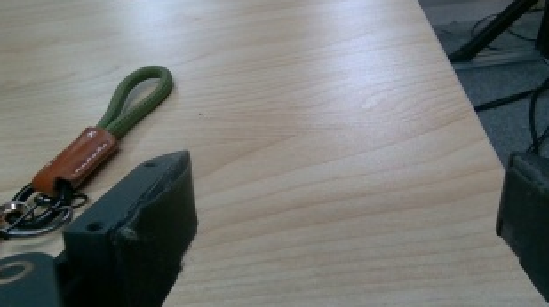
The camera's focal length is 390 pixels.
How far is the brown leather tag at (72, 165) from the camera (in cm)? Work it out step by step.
Physical size ~ 4.0 cm
Edges: (43, 193), (108, 133)
Size in pixels = sqrt((108 - 43)**2 + (193 - 133)**2) = 88 px
Depth = focal length * physical size / size in pixels = 390 * 4.0 / 88 = 17.7 cm
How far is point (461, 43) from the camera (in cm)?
138.5
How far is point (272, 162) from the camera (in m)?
0.18
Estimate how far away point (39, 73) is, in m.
0.28
